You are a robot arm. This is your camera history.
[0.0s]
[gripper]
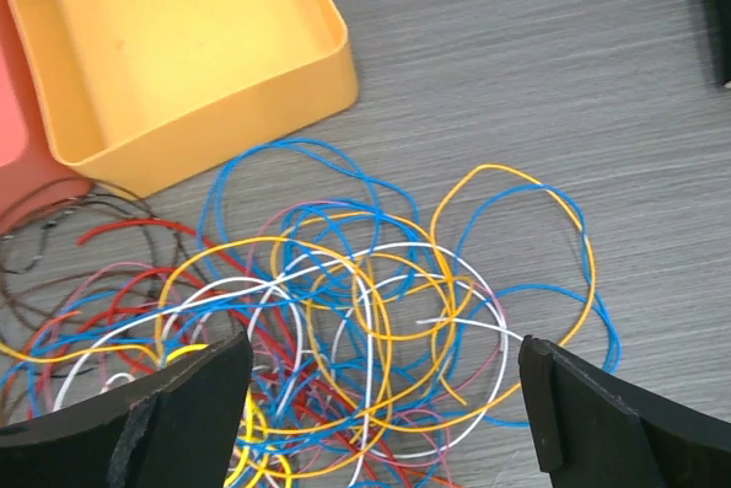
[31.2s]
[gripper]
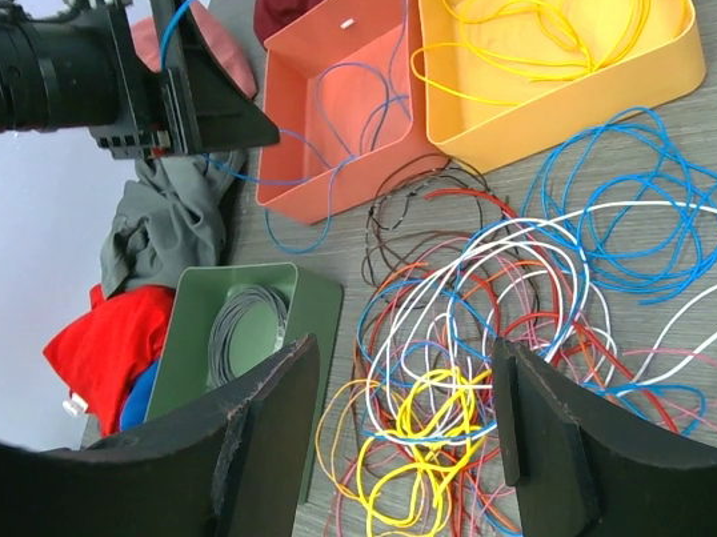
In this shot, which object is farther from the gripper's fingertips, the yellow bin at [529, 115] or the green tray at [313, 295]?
the green tray
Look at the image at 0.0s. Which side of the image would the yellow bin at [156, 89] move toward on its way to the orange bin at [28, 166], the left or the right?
left
